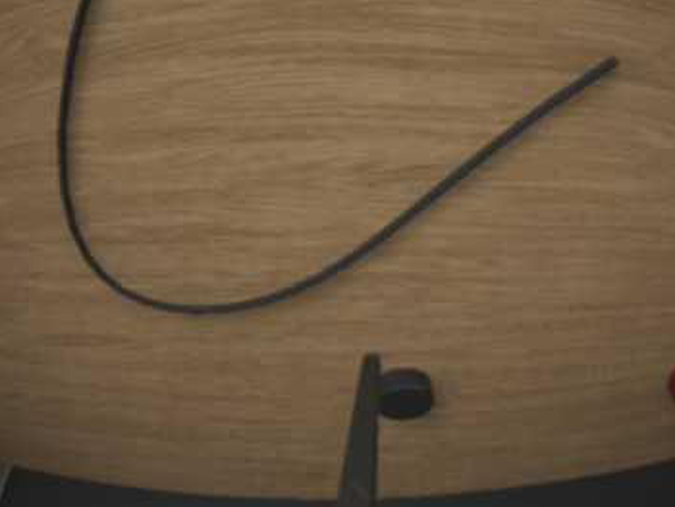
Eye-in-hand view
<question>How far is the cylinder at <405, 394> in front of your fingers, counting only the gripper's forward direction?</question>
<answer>17.2 centimetres</answer>
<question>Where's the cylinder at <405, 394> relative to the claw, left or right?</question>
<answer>Left</answer>
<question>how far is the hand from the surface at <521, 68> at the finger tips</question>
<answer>18.6 centimetres</answer>
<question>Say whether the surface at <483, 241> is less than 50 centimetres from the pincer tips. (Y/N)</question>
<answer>Y</answer>
